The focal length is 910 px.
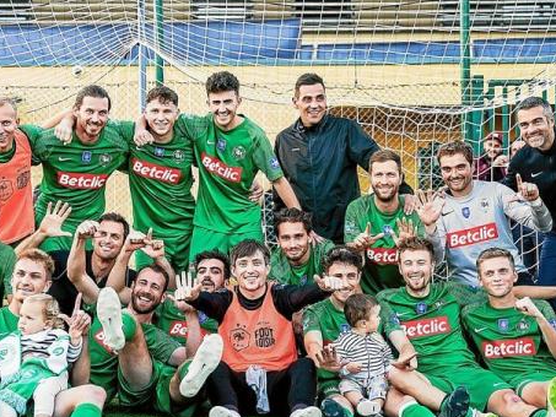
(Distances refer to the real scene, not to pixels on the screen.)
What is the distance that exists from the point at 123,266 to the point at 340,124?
1.69 meters

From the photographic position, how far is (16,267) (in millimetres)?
4393

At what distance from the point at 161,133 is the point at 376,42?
3234 millimetres

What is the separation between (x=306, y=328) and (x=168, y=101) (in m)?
1.68

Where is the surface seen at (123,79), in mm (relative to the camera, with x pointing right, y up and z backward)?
(-1506, 1262, -8908)

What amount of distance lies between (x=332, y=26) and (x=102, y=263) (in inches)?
136

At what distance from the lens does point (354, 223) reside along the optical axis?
525cm

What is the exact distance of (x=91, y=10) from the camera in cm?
731

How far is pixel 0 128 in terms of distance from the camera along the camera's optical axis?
5152 mm

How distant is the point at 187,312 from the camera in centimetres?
478

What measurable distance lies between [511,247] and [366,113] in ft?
14.8

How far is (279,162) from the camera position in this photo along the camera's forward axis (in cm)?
588

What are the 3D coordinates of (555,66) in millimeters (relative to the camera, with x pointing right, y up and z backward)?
(2411, 1232, -7918)

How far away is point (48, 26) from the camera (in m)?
7.69

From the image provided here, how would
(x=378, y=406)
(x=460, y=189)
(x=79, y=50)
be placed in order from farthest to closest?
(x=79, y=50), (x=460, y=189), (x=378, y=406)

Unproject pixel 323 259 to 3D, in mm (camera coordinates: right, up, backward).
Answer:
(254, -284, -5100)

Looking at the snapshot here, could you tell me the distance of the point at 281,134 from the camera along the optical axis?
19.3 ft

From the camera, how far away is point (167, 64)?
26.0ft

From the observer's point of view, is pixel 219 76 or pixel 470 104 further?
pixel 470 104

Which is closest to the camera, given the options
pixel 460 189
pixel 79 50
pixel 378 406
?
pixel 378 406

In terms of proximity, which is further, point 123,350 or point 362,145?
point 362,145

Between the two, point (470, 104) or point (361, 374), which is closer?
point (361, 374)

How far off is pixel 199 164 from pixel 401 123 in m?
4.23
